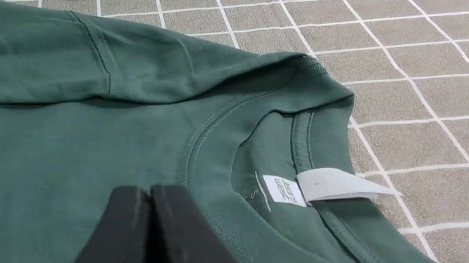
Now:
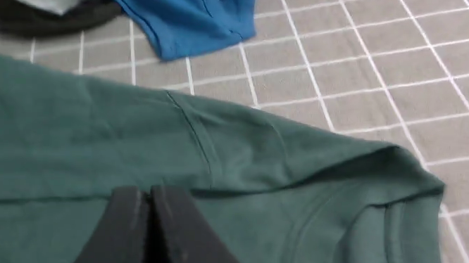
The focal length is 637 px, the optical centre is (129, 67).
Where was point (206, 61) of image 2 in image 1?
[117, 0]
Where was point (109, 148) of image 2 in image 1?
[3, 60]
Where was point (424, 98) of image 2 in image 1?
[334, 35]
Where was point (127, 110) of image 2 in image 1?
[27, 26]
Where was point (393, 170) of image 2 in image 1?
[300, 82]
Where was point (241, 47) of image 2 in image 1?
out of view
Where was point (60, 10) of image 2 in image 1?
out of view
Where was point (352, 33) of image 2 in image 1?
out of view
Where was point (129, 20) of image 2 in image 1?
out of view
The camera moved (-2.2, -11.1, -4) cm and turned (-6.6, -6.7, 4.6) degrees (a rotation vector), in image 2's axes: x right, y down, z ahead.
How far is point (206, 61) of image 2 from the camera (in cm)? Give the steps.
Same point in image 1: (117, 0)
Lens distortion: small
With the camera's turn undone = (117, 0) rotated by (6.6, 6.7, -4.6) degrees = (184, -78)
Disparity in y = -78 - 61 = -139 px
Pixels from centre = -78 - 67 = -145 px
Depth = (focal length × move down - pixels from centre × move ahead) / disparity = (637 × (-11.1) - (-145) × (-4)) / (-139) = (-7070.7 - 580) / (-139) = -7650.7 / (-139) = 55.0 cm
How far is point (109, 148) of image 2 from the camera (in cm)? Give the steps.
Same point in image 1: (3, 60)
Lens distortion: small
With the camera's turn undone = (3, 60) rotated by (6.6, 6.7, -4.6) degrees = (75, -6)
Disparity in y = -6 - 148 = -154 px
Pixels from centre = -6 - 67 = -73 px
Depth = (focal length × move down - pixels from centre × move ahead) / disparity = (637 × (-11.1) - (-73) × (-4)) / (-154) = (-7070.7 - 292) / (-154) = -7362.7 / (-154) = 47.8 cm
